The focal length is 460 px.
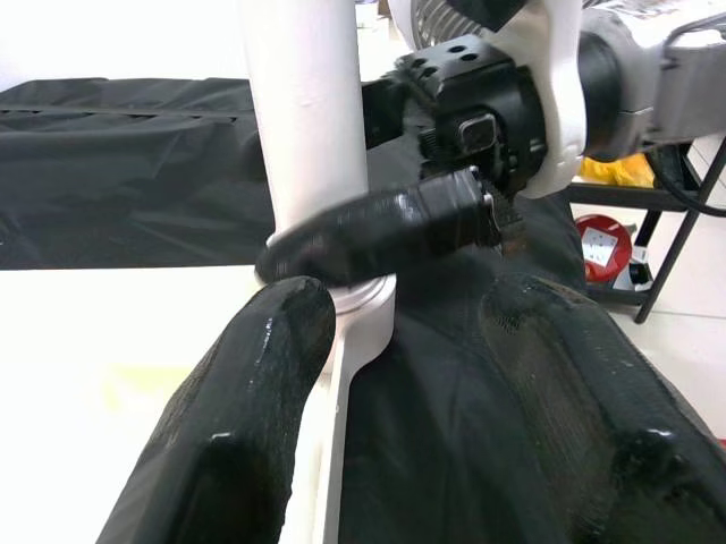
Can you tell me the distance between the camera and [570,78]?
14.7 centimetres

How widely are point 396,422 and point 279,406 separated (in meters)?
0.133

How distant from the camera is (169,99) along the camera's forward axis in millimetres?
496

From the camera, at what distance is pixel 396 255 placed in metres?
0.142

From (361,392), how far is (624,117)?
0.489ft

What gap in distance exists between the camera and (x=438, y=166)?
0.543ft

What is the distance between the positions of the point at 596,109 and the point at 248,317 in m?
0.148

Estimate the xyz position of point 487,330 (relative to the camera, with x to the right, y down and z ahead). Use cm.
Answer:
(2.5, 1.3, 9.8)

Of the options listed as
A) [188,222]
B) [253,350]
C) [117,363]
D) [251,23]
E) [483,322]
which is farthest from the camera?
[188,222]

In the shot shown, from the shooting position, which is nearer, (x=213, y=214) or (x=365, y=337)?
(x=365, y=337)

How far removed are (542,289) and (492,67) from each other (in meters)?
0.097

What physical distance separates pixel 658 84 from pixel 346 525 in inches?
7.50

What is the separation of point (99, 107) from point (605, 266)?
0.963 meters

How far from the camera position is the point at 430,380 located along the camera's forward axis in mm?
205

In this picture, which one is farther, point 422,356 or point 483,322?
point 422,356

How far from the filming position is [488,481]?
0.554 ft

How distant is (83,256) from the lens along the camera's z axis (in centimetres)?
28.8

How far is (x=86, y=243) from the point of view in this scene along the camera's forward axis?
0.299 m

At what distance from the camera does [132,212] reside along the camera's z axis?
321 mm

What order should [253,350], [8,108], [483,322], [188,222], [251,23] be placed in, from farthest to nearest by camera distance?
[8,108] → [188,222] → [251,23] → [483,322] → [253,350]

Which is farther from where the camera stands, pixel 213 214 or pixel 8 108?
pixel 8 108

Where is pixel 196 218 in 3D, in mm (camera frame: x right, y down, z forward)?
(-115, -35, 310)

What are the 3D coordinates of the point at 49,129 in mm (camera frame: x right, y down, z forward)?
(-309, -137, 445)
